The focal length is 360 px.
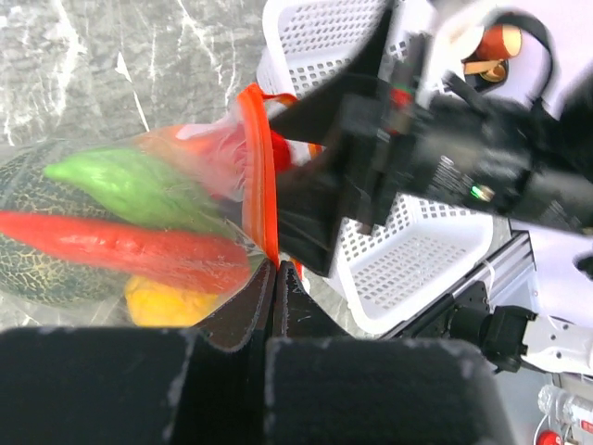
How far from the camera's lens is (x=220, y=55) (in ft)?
1.289

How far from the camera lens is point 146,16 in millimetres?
352

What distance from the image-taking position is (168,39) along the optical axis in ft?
1.191

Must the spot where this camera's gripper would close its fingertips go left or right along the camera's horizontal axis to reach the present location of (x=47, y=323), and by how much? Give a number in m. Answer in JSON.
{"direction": "left", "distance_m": 0.211}

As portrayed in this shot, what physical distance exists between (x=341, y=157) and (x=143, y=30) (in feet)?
0.996

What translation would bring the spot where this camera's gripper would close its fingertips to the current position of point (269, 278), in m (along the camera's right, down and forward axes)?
(-0.003, 0.000, -0.029)

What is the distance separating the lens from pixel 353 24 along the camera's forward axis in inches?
16.71

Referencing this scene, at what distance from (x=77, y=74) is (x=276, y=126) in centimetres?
20.1

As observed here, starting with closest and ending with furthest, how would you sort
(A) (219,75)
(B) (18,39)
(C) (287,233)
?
(C) (287,233) < (B) (18,39) < (A) (219,75)

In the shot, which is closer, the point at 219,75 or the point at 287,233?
the point at 287,233

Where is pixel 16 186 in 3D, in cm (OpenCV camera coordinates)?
(-22.4, -3.1, 28.8)

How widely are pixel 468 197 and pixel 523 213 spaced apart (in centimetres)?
2.8

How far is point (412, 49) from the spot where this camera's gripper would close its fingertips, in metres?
0.116

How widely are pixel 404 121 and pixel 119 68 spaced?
0.997ft

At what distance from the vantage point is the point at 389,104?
5.80 inches

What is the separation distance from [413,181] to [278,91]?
0.590ft

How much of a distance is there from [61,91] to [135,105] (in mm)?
61

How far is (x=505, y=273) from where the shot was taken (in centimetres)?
70.8

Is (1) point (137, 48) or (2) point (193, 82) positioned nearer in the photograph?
(1) point (137, 48)

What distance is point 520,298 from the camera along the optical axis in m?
0.741

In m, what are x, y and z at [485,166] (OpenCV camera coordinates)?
(0.090, -0.028, 0.170)

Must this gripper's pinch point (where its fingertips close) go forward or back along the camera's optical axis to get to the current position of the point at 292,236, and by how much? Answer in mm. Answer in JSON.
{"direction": "forward", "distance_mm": 47}

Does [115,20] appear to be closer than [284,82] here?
No

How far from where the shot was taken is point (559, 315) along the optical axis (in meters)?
0.775

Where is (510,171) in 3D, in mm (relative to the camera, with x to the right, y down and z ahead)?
(101, -25, 169)

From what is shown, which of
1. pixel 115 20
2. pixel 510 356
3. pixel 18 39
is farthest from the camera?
pixel 510 356

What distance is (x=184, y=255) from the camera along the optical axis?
0.211 meters
